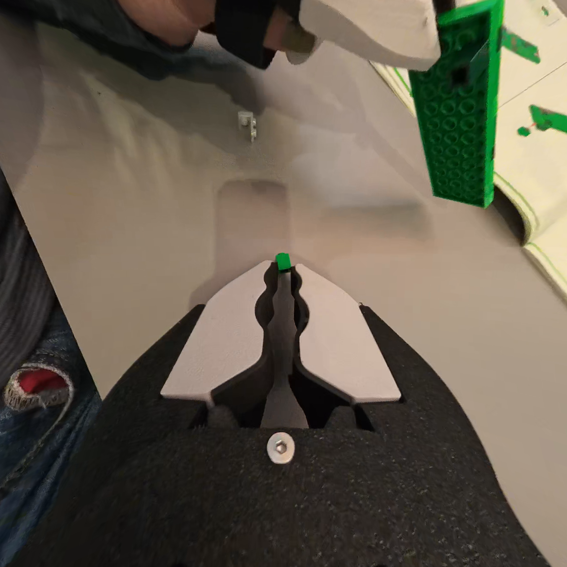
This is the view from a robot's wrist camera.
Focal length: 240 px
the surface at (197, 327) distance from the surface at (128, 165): 5.3 in
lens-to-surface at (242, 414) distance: 5.5 in
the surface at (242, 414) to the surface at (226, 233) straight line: 4.4 in
